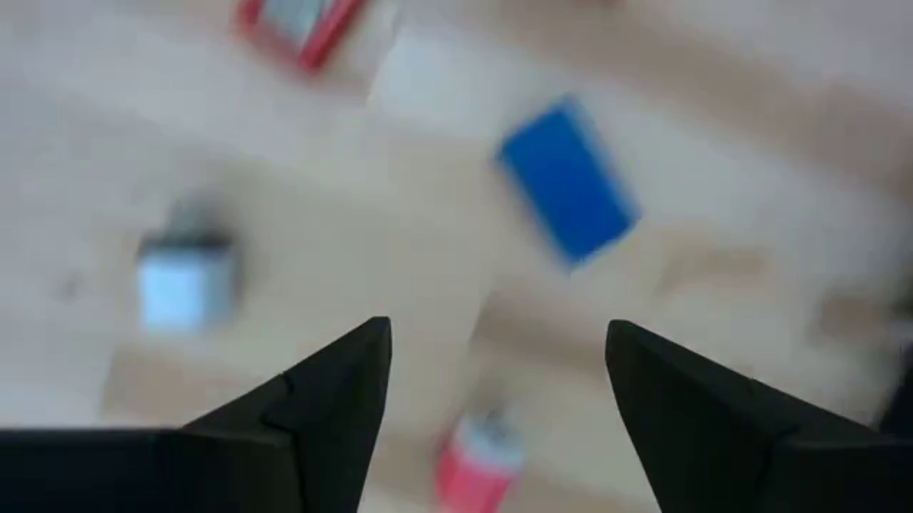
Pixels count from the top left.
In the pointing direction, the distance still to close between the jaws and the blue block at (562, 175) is 9.4 centimeters.
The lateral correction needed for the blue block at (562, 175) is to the right.
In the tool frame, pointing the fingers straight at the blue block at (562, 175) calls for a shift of 3.2 centimeters to the right and 2.1 centimeters up.
